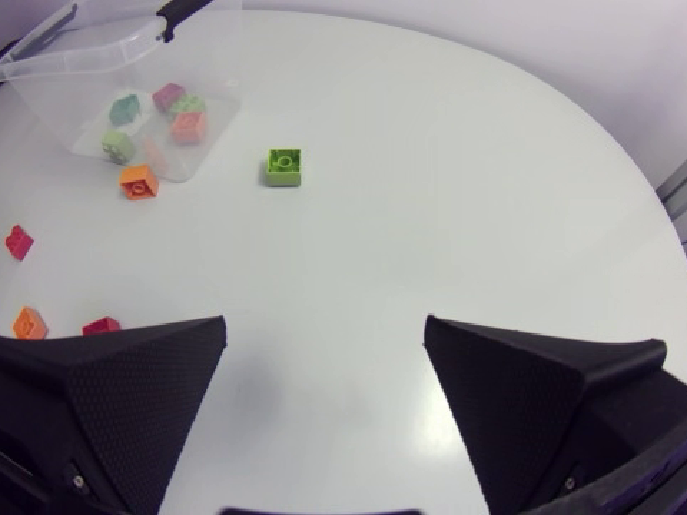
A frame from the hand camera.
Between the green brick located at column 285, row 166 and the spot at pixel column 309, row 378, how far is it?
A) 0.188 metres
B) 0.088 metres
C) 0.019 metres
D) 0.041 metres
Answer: A
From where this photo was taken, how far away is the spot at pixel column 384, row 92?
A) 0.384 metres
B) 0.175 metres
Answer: A
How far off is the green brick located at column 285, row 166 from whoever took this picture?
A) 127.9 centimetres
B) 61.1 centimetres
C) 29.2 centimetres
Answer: C
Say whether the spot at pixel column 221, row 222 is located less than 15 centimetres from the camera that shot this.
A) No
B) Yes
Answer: A
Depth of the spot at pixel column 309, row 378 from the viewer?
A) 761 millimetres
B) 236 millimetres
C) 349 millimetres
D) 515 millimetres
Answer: B
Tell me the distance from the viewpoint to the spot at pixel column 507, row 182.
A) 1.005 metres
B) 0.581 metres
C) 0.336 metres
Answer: C
